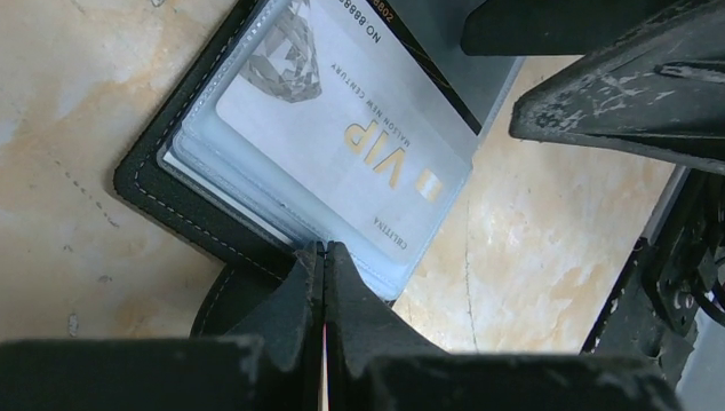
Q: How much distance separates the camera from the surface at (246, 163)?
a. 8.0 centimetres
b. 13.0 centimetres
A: b.
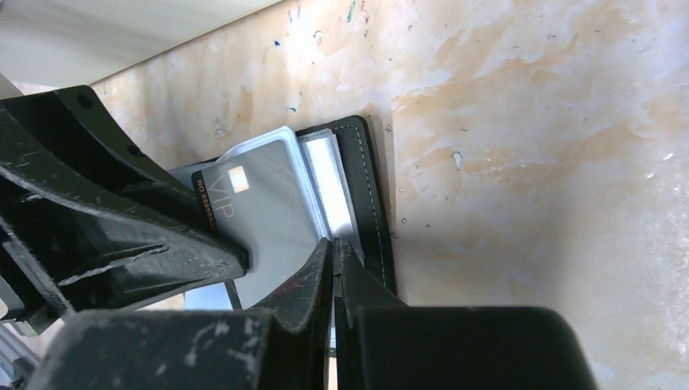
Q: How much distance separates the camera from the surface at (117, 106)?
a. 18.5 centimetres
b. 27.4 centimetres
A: b.
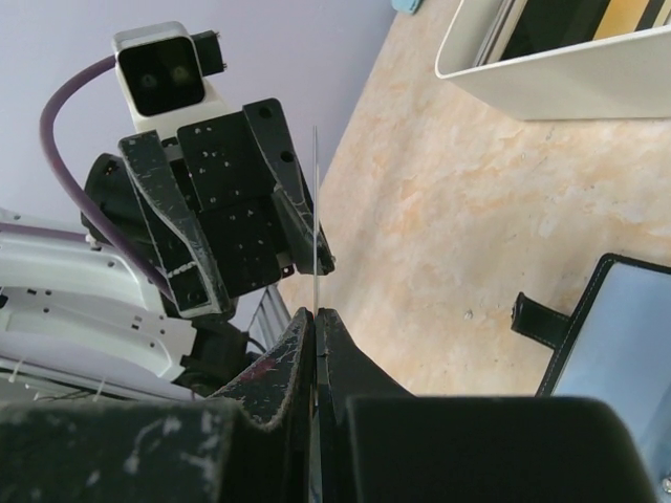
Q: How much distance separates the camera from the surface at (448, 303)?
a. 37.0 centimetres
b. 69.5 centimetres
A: a.
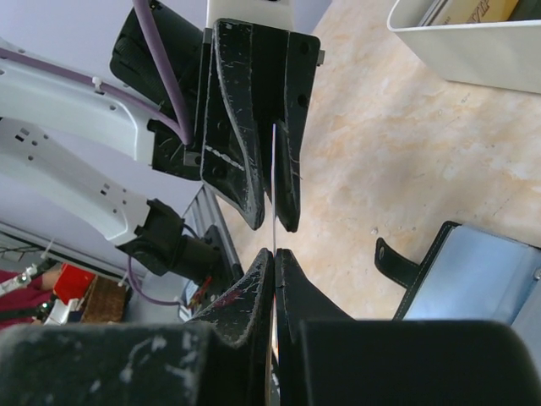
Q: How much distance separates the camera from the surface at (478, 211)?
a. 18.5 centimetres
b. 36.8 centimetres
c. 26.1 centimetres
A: c.
